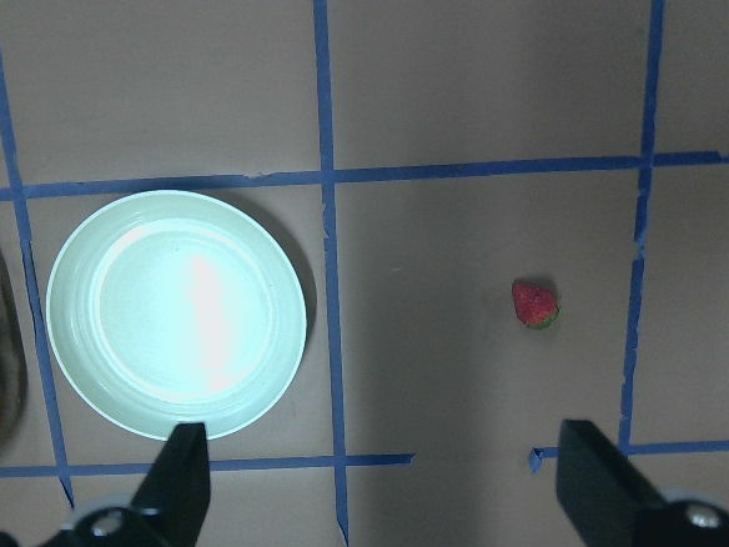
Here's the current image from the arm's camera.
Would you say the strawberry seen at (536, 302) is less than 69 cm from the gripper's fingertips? Yes.
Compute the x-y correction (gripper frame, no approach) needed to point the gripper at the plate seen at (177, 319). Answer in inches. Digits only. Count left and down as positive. +5.7, +1.6
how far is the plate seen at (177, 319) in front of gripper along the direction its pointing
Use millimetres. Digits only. 295
